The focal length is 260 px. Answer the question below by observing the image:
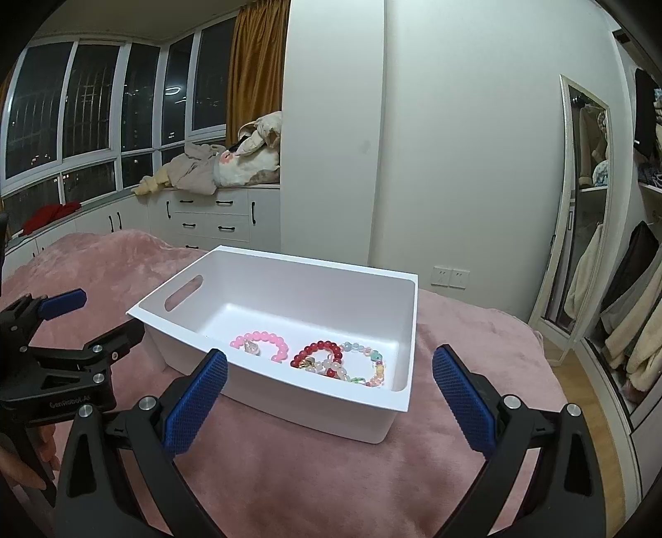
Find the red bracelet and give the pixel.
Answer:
(317, 352)

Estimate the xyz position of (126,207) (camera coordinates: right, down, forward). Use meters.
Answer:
(-1.554, -0.522, 1.431)

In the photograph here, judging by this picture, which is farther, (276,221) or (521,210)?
(276,221)

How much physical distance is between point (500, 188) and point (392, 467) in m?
1.057

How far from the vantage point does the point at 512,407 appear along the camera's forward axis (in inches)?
2.27

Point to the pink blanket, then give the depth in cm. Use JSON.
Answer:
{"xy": [290, 476], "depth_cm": 16.6}

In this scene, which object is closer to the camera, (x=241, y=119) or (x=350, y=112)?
(x=350, y=112)

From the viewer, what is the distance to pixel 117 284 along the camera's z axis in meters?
0.388

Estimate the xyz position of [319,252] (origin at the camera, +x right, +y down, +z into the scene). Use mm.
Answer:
(-45, -95, 1059)

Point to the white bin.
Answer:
[290, 389]

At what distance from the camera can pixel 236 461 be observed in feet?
0.567

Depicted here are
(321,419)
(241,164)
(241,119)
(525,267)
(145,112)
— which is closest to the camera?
(321,419)

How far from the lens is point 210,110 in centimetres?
173.4

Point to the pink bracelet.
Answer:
(265, 342)

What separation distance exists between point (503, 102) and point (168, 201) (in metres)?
2.089

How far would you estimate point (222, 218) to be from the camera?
148.6cm

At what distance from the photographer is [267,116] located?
1144 millimetres

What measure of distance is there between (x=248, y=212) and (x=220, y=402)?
1.341 meters

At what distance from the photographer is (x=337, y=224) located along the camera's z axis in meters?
0.984

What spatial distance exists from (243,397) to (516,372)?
332 mm

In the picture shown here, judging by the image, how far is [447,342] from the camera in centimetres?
32.3

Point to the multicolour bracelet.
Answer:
(368,364)
